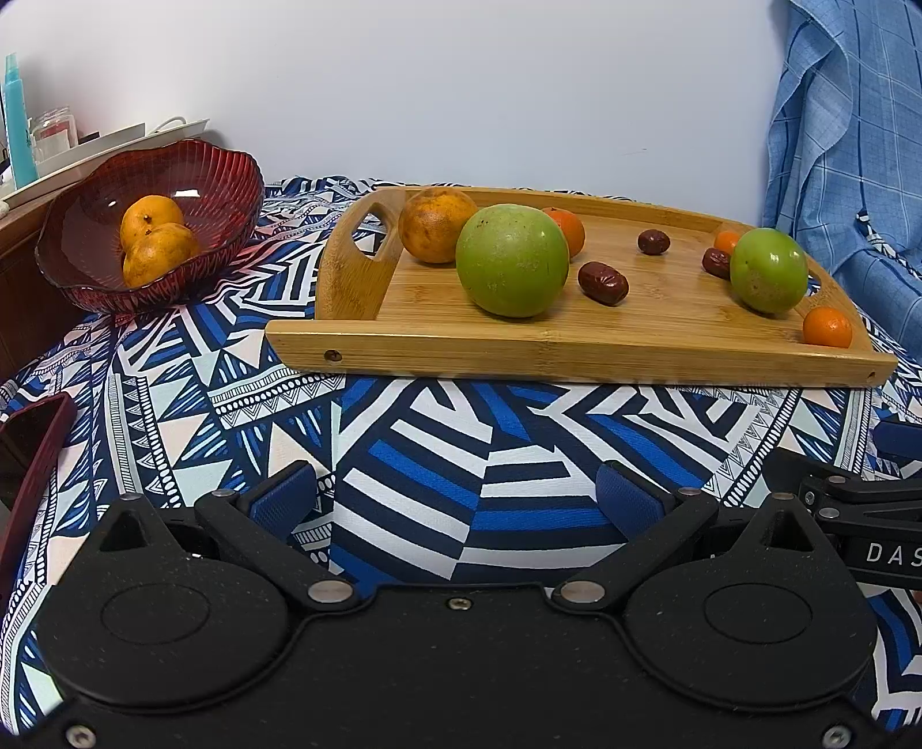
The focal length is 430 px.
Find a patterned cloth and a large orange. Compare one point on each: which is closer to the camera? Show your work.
Patterned cloth: at (472, 461), depth: about 16.2 cm
Large orange: at (435, 224), depth: about 24.8 cm
Compare the depths: 16.2 < 24.8
Closer: patterned cloth
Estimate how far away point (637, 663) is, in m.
0.043
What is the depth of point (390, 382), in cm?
19.5
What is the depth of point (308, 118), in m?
0.553
